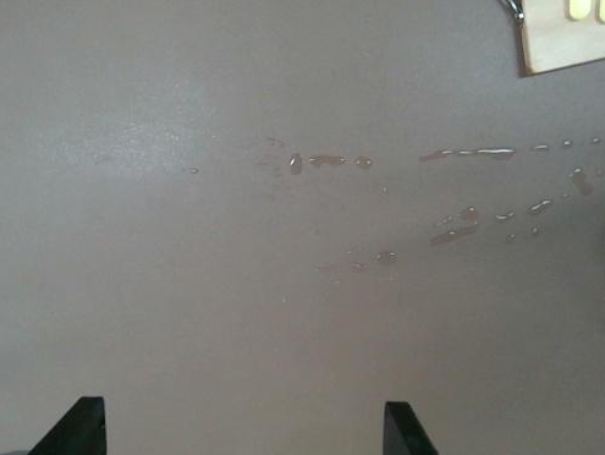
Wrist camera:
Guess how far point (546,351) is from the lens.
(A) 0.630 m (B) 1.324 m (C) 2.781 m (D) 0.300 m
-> A
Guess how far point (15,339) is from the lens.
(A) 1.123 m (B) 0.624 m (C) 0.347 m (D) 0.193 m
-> B
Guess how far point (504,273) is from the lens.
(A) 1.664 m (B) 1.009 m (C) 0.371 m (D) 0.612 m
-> D
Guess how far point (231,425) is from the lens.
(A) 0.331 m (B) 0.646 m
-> B
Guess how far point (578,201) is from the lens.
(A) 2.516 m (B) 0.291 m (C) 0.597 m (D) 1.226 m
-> C
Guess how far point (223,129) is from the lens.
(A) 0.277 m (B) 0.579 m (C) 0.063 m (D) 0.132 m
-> B
